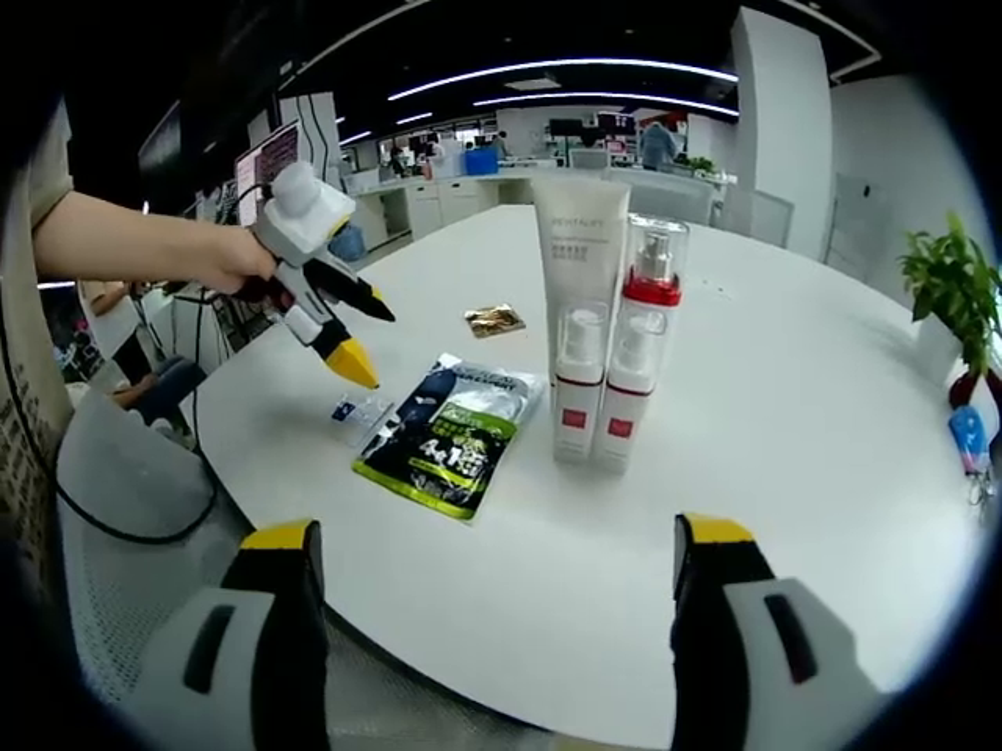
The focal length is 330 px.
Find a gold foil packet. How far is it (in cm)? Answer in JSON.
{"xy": [495, 321], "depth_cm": 41.3}
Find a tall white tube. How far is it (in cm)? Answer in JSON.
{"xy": [576, 251], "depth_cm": 18.8}
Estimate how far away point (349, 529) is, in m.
0.202
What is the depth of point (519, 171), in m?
2.545
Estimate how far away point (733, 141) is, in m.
3.076
